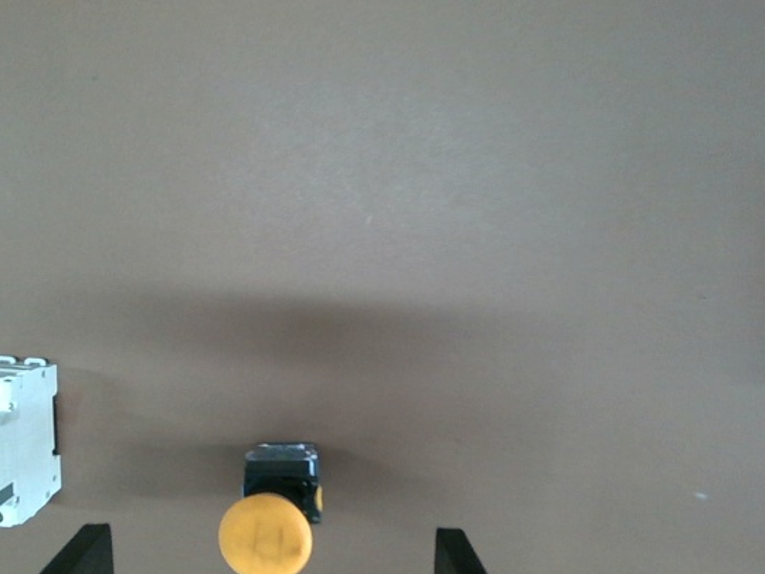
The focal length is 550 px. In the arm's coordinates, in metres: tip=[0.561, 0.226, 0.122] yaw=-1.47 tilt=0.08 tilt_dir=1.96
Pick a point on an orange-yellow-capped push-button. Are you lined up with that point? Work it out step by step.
Orange-yellow-capped push-button: at (269, 522)
Spot straight below the gripper: (311, 418)
Offset right in the picture ≈ -0.012 m
Offset up in the picture ≈ -0.023 m
Picture right, in the arm's axes = (cos(yaw), sin(yaw)) = (cos(-1.47), sin(-1.47)) = (0.101, -0.995)
Picture up, in the arm's axes = (-sin(yaw), cos(yaw)) = (0.995, 0.101)
Move = offset right · picture right + offset up · picture up = -0.012 · (0.101, -0.995) + (-0.023) · (0.995, 0.101) = (-0.024, 0.010) m
New position = tip + move = (0.561, 0.226) + (-0.024, 0.010) = (0.537, 0.236) m
Length of the move = √((-0.024)² + 0.010²) = 0.026 m
Lined up (within 0.02 m)? 0.026 ≥ 0.02, so no
